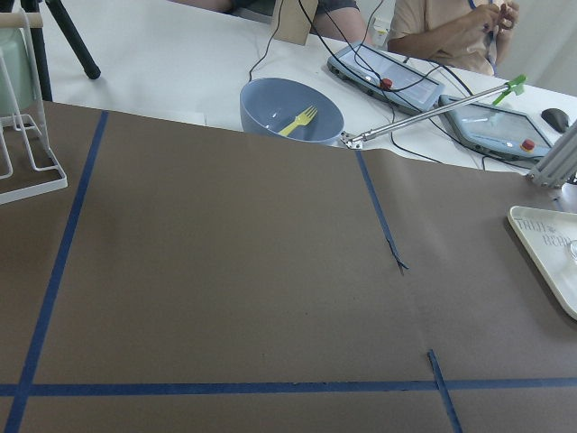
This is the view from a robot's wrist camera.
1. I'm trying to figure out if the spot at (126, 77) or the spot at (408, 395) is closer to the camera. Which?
spot at (408, 395)
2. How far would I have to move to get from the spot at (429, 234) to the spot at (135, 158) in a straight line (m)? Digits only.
0.429
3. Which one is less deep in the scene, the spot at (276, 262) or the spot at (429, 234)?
spot at (276, 262)
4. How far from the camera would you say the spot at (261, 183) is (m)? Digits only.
0.592
